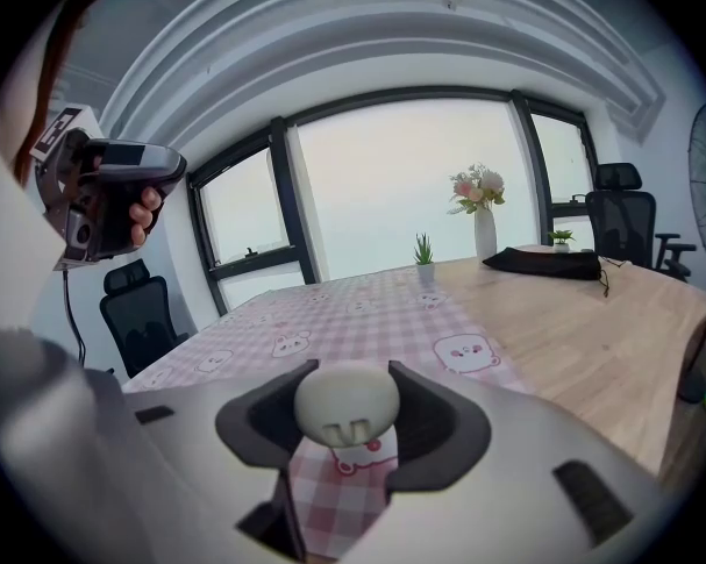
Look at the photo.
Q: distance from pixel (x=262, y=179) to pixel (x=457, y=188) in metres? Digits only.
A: 1.178
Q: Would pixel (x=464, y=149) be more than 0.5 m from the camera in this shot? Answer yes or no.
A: Yes
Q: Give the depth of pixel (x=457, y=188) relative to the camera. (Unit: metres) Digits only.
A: 0.486
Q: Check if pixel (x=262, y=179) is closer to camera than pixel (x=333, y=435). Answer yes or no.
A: No
